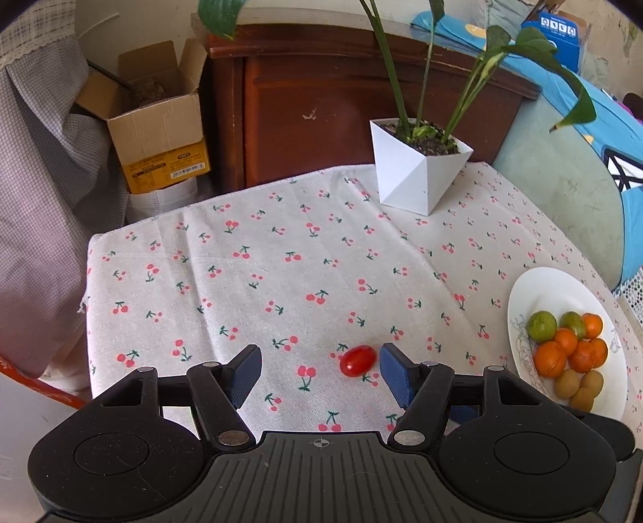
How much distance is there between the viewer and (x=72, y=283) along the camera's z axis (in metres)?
0.30

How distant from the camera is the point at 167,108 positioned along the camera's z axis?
0.29 metres

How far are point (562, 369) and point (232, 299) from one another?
11.11 inches

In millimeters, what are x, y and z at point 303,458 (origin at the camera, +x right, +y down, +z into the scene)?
(-4, 38, 55)

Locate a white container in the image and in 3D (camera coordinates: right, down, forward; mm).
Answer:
[169,197], at (-228, -120, 393)

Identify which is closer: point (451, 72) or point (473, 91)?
point (473, 91)

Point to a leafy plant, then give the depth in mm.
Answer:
[474, 77], 224 mm

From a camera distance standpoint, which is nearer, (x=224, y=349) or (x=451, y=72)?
(x=224, y=349)

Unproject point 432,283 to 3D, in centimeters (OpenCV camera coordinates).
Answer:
(9.7, 0.5, 25.5)

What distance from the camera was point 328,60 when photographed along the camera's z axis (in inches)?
8.64

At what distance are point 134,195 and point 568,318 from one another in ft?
1.86

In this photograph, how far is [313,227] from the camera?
284mm

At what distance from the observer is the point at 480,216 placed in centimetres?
33.9

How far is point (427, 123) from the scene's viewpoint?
30.1 cm

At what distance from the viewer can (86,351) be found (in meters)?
0.38

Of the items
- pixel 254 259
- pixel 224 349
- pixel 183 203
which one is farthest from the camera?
pixel 183 203

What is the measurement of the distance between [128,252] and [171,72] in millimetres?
458

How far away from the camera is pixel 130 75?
0.40 m

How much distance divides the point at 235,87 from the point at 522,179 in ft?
1.58

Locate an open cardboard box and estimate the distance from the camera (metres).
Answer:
(155, 125), 0.299 metres

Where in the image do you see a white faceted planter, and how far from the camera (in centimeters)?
[416,171], 26.2 centimeters
